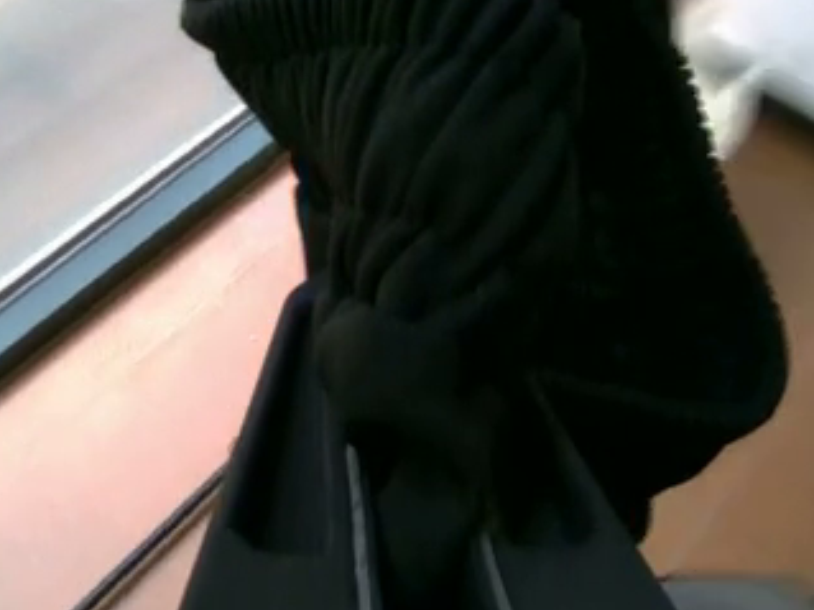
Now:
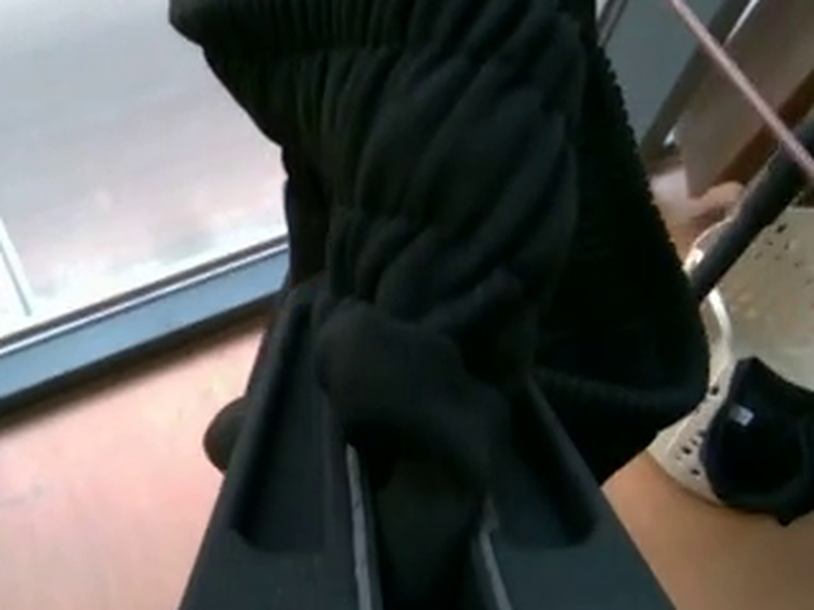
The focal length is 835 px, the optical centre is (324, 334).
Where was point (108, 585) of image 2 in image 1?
[75, 554]
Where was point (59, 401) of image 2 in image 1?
out of view
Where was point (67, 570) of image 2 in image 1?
[32, 555]
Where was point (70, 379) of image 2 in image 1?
out of view
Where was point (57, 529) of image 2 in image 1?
[9, 524]
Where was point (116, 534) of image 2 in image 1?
[66, 508]
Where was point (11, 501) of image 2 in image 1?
out of view
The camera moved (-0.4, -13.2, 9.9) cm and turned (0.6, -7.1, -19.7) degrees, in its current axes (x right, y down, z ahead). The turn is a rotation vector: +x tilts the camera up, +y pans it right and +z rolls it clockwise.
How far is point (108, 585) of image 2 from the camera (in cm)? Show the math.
In image 1: (75, 554)
Lens distortion: small
Without the rotation = (75, 554) rotated by (-0.6, 7.1, 19.7) degrees = (123, 479)
Shift in y = 479 - 585 = -106 px
Pixels from centre = 479 - 334 = 145 px
Depth = (focal length × move down - pixels from centre × move ahead) / shift = (835 × (-13.2) - 145 × 9.9) / (-106) = (-11022 - 1435.5) / (-106) = -12457.5 / (-106) = 117.5 cm
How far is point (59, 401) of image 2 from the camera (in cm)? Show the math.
In image 1: out of view, so can't triangulate
Depth ≈ 131.7 cm
